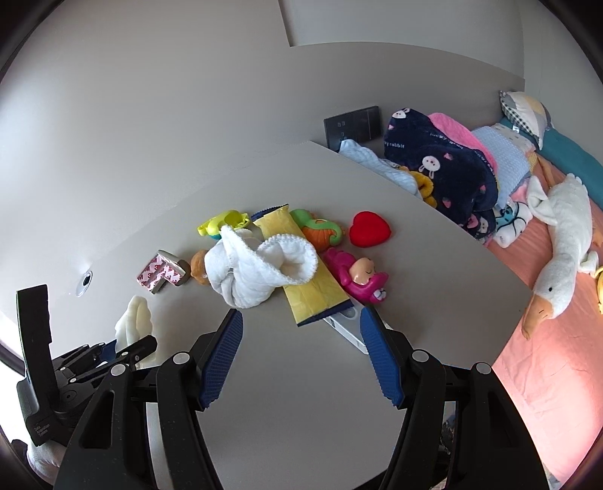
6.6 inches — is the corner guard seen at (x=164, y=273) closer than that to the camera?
No.
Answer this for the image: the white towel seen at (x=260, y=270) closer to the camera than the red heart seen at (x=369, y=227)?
Yes.
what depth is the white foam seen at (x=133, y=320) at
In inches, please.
7.4 inches.
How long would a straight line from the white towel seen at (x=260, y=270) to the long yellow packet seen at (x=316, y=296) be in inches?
2.1 inches.
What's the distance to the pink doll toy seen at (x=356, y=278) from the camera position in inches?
7.7 inches.
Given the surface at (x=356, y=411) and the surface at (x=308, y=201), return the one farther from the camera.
The surface at (x=308, y=201).
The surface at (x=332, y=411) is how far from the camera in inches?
6.2 inches.
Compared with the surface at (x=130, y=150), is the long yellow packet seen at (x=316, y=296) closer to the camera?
Yes.
